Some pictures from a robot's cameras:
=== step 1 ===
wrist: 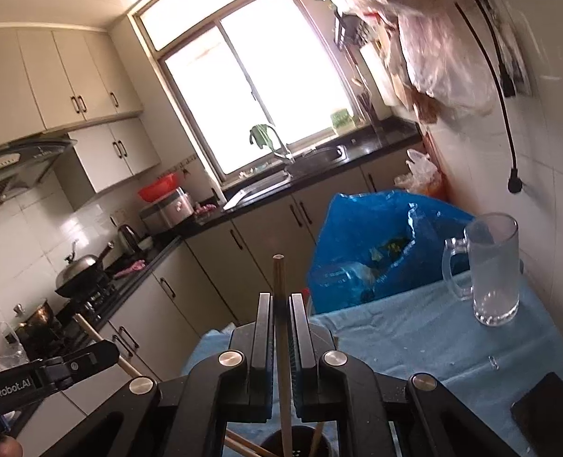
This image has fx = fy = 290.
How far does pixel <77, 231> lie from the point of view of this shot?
The distance from the camera to pixel <77, 231> is 4.9 ft.

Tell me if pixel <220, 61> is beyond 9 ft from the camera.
no

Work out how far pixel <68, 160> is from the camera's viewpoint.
Pixel <68, 160> lies at roughly 4.4 ft from the camera.

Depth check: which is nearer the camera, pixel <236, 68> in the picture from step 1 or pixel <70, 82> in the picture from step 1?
Of pixel <236, 68> in the picture from step 1 and pixel <70, 82> in the picture from step 1, the camera is closer to pixel <70, 82> in the picture from step 1.

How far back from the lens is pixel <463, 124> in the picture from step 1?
Measured from the camera, pixel <463, 124> in the picture from step 1 is 2.1 ft away.

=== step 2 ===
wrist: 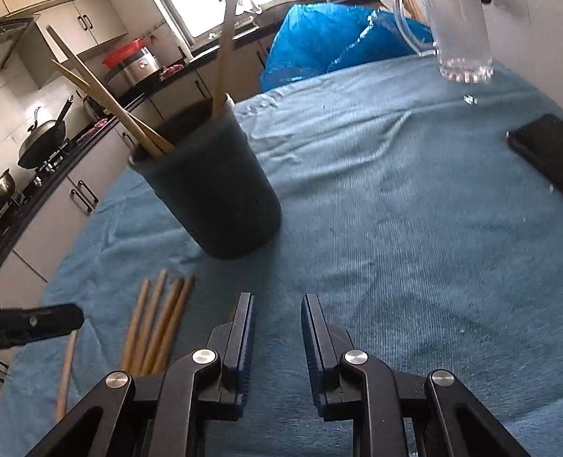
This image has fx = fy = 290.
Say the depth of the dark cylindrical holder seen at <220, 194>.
Along the camera's viewing axis, the dark cylindrical holder seen at <220, 194> is 0.6 ft out.

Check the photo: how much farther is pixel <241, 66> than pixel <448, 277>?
The extra depth of pixel <241, 66> over pixel <448, 277> is 3.7 ft.

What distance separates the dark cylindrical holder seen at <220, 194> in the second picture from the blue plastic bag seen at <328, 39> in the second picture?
Going straight from the dark cylindrical holder seen at <220, 194> in the second picture to the blue plastic bag seen at <328, 39> in the second picture covers 2.1 ft.

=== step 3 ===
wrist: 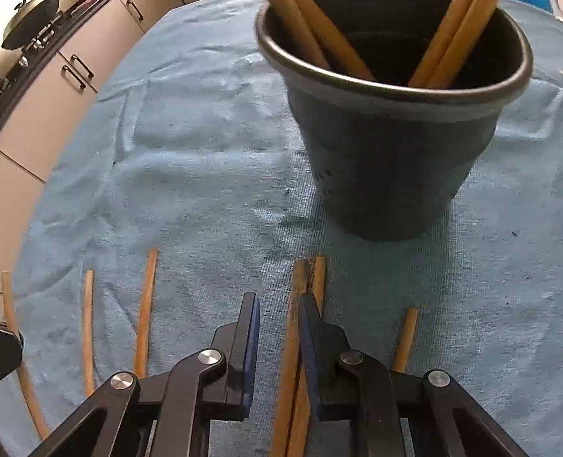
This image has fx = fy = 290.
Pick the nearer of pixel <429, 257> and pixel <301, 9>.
Checking pixel <429, 257> against pixel <301, 9>, the one with less depth is pixel <301, 9>.

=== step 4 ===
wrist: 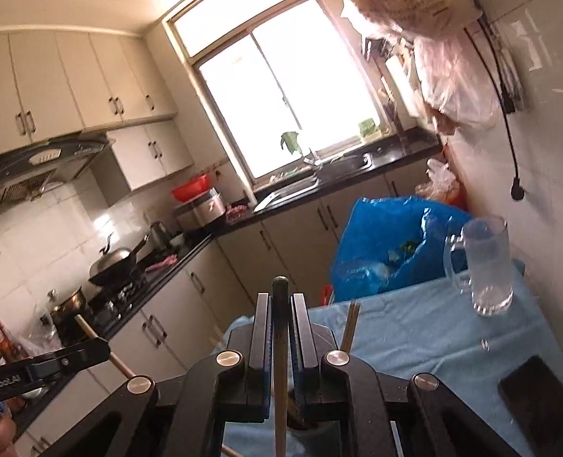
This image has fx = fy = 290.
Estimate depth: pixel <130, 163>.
Pixel <130, 163> is at a depth of 5.4 ft.

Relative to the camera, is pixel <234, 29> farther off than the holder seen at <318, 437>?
yes

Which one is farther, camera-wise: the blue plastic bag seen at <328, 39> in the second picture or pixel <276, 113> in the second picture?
Between the blue plastic bag seen at <328, 39> in the second picture and pixel <276, 113> in the second picture, the object deeper in the scene is the blue plastic bag seen at <328, 39> in the second picture.

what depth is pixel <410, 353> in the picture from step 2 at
Along the camera's viewing axis, pixel <410, 353> in the picture from step 2 is 0.4 ft out.

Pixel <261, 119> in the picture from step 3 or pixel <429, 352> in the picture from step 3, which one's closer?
From the camera's viewpoint, the closer of pixel <429, 352> in the picture from step 3 and pixel <261, 119> in the picture from step 3 is pixel <429, 352> in the picture from step 3.

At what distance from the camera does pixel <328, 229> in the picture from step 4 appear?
Pixel <328, 229> in the picture from step 4 sits 5.1 ft from the camera.

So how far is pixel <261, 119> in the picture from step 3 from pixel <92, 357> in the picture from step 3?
The distance of pixel <261, 119> in the picture from step 3 from pixel <92, 357> in the picture from step 3 is about 0.7 ft.

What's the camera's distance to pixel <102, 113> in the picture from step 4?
From the look of it, pixel <102, 113> in the picture from step 4 is 4.6 ft from the camera.

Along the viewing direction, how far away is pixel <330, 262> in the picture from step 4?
Pixel <330, 262> in the picture from step 4 lies at roughly 5.4 ft from the camera.

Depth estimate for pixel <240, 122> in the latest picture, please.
From the lens, pixel <240, 122> in the latest picture is about 7.0 ft away.

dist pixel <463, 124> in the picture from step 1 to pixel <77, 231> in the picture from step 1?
The vector from pixel <463, 124> in the picture from step 1 to pixel <77, 231> in the picture from step 1 has a length of 6.7 ft.

